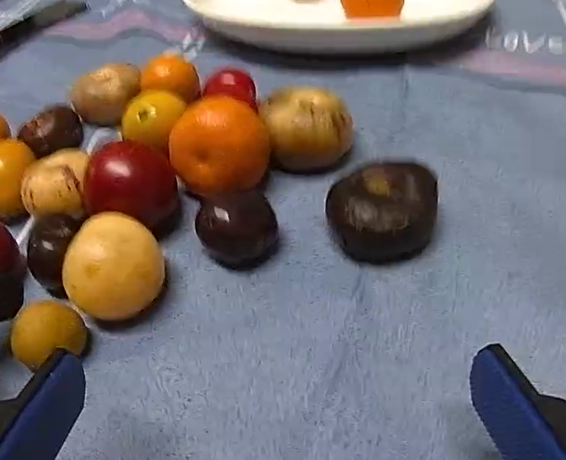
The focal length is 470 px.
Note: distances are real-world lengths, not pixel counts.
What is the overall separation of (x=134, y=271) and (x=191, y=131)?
2.62 inches

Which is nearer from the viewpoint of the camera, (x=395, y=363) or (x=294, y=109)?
(x=395, y=363)

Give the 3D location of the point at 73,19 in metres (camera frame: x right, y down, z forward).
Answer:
(-0.218, -0.218, 0.416)

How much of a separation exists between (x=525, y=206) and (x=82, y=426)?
0.197 meters

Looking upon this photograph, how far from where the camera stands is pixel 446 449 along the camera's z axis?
0.123 metres

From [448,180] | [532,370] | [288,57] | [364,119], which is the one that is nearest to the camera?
[532,370]

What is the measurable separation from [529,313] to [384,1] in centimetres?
23.2

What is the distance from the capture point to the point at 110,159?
0.178m

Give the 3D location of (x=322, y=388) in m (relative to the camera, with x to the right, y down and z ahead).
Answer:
(0.012, 0.050, 0.142)

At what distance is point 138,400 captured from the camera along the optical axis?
0.142 metres

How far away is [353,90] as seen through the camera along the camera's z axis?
0.865 feet

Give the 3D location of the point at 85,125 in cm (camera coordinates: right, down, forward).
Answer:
(-12.2, -6.4, 26.4)

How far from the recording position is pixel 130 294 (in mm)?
155

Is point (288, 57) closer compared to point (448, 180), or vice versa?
point (448, 180)

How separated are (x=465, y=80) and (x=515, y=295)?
159 millimetres

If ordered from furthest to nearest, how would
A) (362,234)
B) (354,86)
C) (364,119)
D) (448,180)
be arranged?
(354,86) > (364,119) > (448,180) > (362,234)

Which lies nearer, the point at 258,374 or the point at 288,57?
the point at 258,374

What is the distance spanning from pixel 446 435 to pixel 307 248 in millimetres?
89

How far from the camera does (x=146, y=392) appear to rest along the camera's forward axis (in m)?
0.144

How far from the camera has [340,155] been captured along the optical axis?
0.211 m

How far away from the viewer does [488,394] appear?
9.8cm

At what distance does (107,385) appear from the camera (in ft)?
0.480
